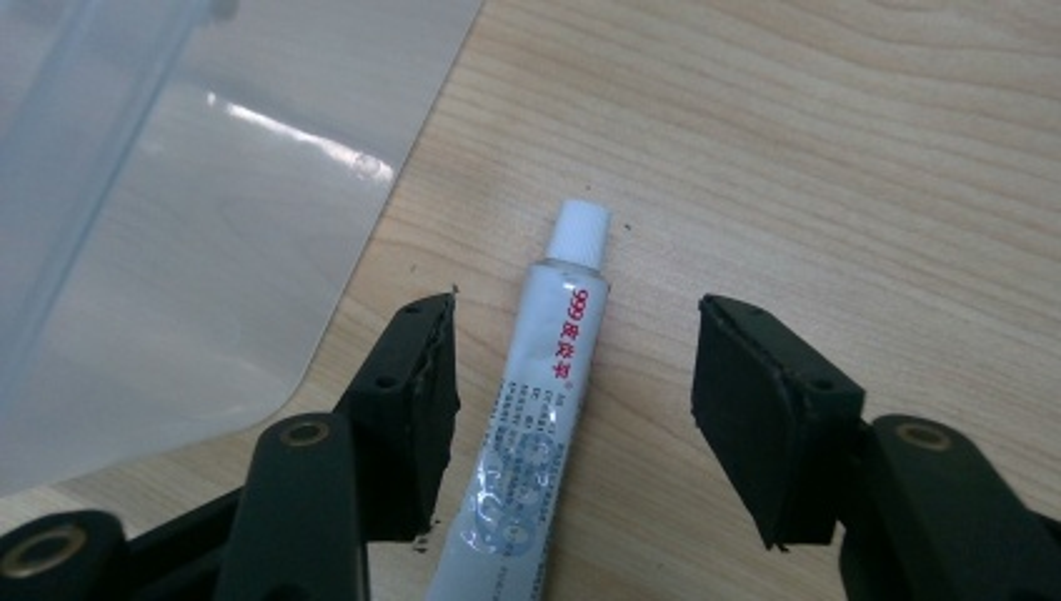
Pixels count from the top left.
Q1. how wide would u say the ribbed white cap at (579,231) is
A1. The physical width of the ribbed white cap at (579,231) comes out to 0.5 inches.

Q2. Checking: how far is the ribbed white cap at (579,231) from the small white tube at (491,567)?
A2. The real-world distance between the ribbed white cap at (579,231) and the small white tube at (491,567) is approximately 3.3 inches.

